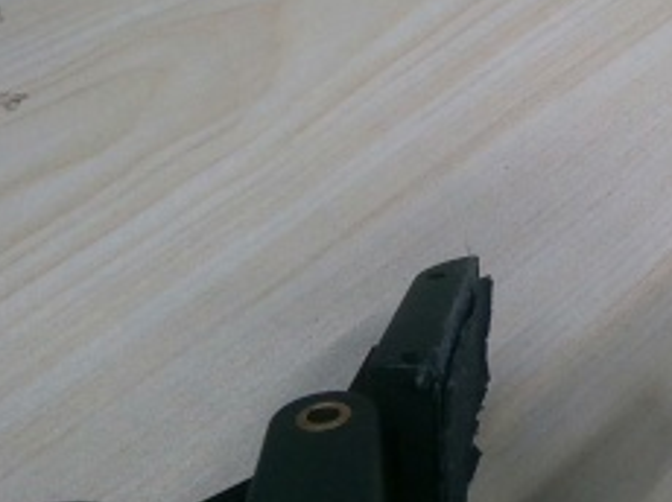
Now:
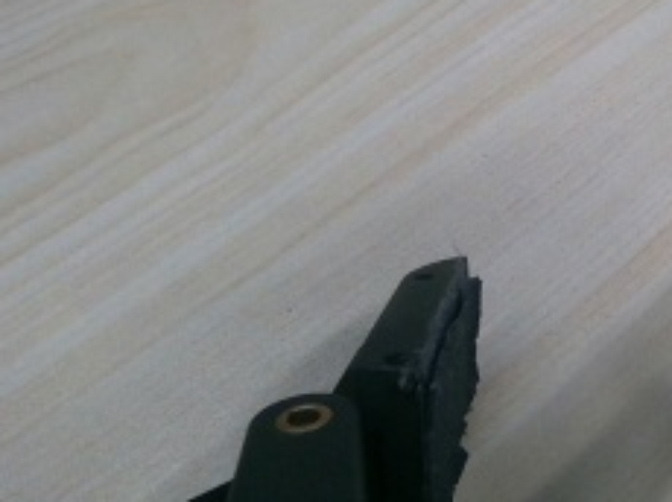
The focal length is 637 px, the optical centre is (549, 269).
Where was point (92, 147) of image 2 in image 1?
[126, 159]
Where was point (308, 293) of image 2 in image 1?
[334, 302]
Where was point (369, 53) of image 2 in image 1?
[393, 67]
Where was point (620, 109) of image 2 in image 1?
[640, 121]
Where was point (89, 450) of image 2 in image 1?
[124, 454]
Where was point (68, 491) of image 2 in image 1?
[104, 494]
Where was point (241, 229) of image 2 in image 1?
[269, 239]
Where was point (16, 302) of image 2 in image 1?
[55, 309]
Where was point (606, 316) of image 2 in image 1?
[625, 326]
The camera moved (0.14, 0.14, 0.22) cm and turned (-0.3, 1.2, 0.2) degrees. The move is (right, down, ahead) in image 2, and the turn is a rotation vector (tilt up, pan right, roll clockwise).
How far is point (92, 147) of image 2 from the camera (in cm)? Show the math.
In image 1: (126, 159)
Lens distortion: small
Corrected for the turn = (126, 159) rotated by (0.3, -1.2, -0.2) degrees = (106, 155)
Disparity in x = 106 - 92 = 14 px
Pixels from centre = 106 - 549 = -443 px
Depth = (focal length × move right - pixels from centre × move ahead) / disparity = (637 × 0.14 - (-443) × 0.22) / 14 = (89.18 - (-97.46)) / 14 = 186.64 / 14 = 13.3 cm
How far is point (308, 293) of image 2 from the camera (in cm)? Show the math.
In image 1: (334, 302)
Lens distortion: small
Corrected for the turn = (334, 302) rotated by (0.3, -1.2, -0.2) degrees = (319, 300)
Disparity in x = 319 - 308 = 11 px
Pixels from centre = 319 - 549 = -230 px
Depth = (focal length × move right - pixels from centre × move ahead) / disparity = (637 × 0.14 - (-230) × 0.22) / 11 = (89.18 - (-50.6)) / 11 = 139.78 / 11 = 12.7 cm
